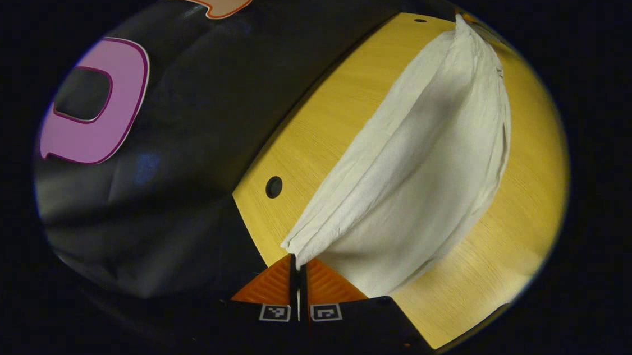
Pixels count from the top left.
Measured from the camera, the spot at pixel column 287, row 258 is 0.12 m away.
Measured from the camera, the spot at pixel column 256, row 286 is 0.08 m away.
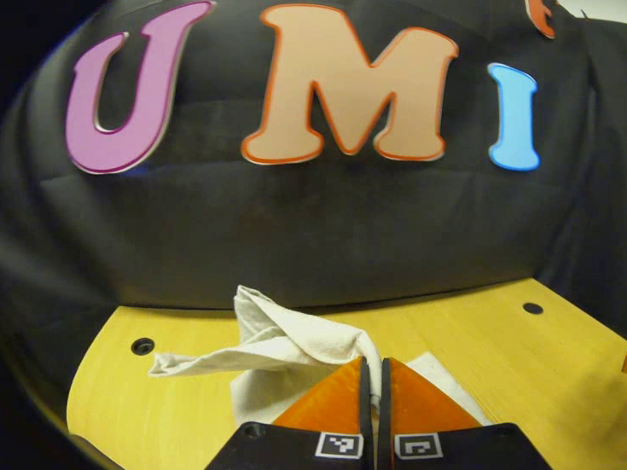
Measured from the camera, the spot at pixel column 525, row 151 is 0.38 m away.
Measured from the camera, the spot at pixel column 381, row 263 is 0.46 m away.
